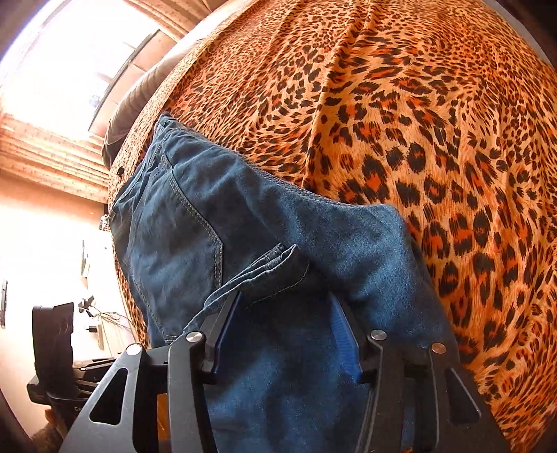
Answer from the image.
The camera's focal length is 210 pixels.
<question>At which pixel can you see the folded leg cloth, and how far away, in m?</question>
<answer>285,272, 0.110 meters</answer>
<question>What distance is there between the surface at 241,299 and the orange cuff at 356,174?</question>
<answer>No orange cuff in view.</answer>
<question>Point to the bedspread.</question>
<answer>417,139</answer>
<question>Along the viewing direction, how far away is the surface at 420,158?</question>
<answer>0.112 meters.</answer>
